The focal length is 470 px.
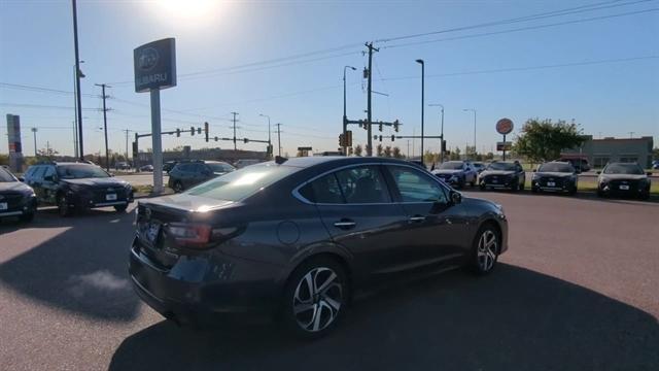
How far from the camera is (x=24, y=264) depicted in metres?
7.00

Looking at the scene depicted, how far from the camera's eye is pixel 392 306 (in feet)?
16.0

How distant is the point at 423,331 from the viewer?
4.25 m

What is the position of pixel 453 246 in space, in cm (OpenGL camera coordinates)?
(143, -71, -546)

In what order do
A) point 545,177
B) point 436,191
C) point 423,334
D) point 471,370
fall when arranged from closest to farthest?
point 471,370
point 423,334
point 436,191
point 545,177

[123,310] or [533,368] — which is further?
[123,310]

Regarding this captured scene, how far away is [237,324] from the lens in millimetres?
3660

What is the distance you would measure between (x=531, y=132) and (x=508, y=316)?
4736cm

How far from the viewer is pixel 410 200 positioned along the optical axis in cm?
505

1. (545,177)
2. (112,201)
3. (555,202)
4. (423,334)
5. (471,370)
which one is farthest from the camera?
(545,177)

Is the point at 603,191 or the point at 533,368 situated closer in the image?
the point at 533,368

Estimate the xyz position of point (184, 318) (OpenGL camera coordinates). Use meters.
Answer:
(-1.11, -1.02, -3.62)

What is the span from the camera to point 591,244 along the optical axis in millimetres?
8422

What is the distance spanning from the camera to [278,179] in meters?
4.21

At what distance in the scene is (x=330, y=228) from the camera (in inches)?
162

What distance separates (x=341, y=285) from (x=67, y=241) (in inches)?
268

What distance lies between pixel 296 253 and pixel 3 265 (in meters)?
5.53

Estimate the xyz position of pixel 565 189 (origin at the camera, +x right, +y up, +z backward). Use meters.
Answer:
(10.46, -0.16, -20.92)

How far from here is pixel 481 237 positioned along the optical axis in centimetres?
594

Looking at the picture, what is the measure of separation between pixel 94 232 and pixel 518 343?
8.90 metres

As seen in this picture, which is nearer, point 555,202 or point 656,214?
point 656,214

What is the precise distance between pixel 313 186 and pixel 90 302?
2.86m

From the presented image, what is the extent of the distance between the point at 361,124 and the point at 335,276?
3735cm
